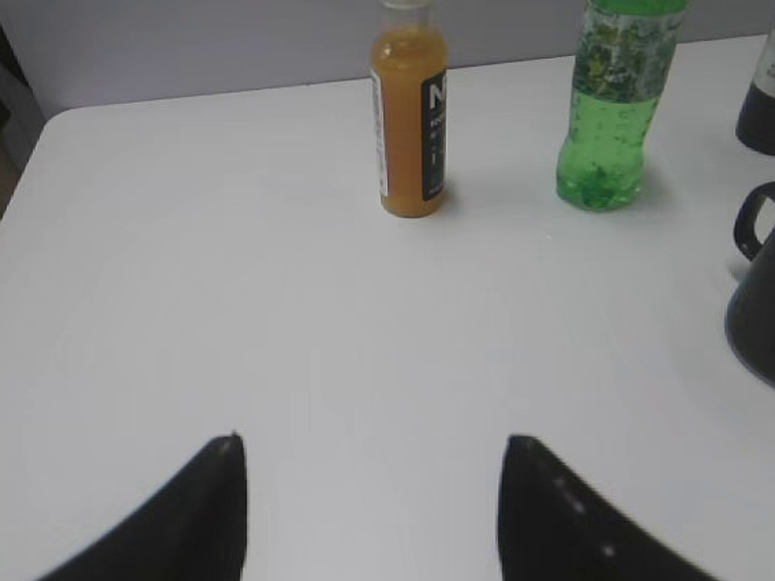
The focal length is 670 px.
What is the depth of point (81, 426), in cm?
36.9
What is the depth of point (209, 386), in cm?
38.4
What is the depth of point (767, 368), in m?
0.360
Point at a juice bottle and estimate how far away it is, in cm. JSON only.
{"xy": [408, 116], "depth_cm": 42.3}
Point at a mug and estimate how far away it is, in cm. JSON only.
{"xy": [764, 280], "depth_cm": 34.2}
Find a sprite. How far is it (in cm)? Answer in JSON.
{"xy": [613, 108], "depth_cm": 41.1}
